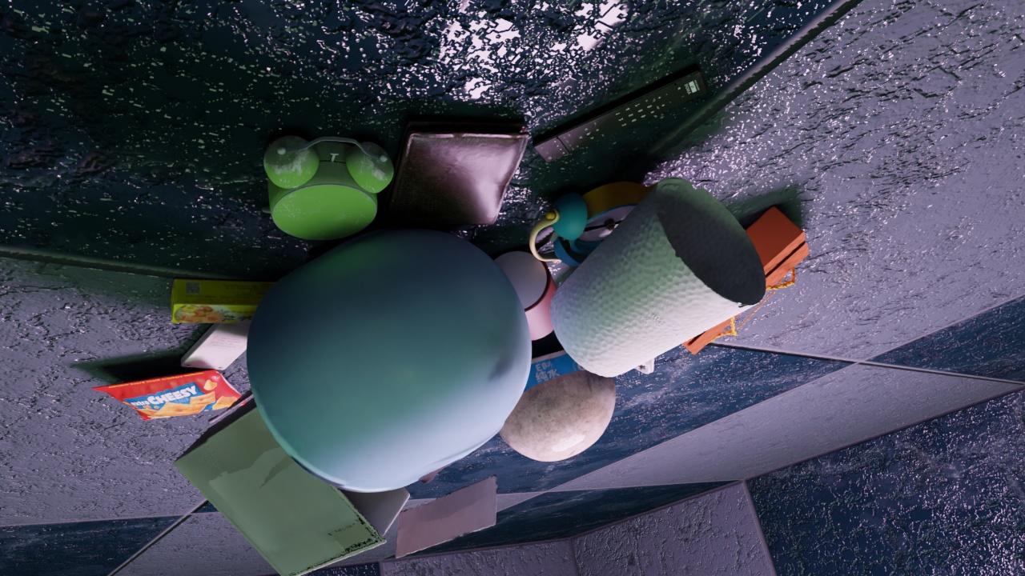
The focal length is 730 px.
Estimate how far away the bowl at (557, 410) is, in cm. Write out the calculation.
Endpoints: (505, 421), (610, 421)
Actual size ≈ 14.7 cm
Apparent size = 610 − 505 = 105 px
Depth = focal length × actual size / apparent size = 730 × 14.7 / 105 = 102.2 cm
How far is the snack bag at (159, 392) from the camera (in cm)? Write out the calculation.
Endpoints: (94, 388), (241, 395)
Actual size ≈ 17.6 cm
Apparent size = √((241 − 94)² + (395 − 388)²) = 147 px
Depth = focal length × actual size / apparent size = 730 × 17.6 / 147 = 87.4 cm
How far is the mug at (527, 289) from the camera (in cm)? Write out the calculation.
Endpoints: (513, 250), (551, 333)
Actual size ≈ 9.6 cm
Apparent size = √((551 − 513)² + (333 − 250)²) = 91 px
Depth = focal length × actual size / apparent size = 730 × 9.6 / 91 = 77.0 cm
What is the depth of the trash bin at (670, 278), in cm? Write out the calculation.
Endpoints: (731, 213), (580, 366)
Actual size ≈ 19.8 cm
Apparent size = √((731 − 580)² + (366 − 213)²) = 215 px
Depth = focal length × actual size / apparent size = 730 × 19.8 / 215 = 67.2 cm
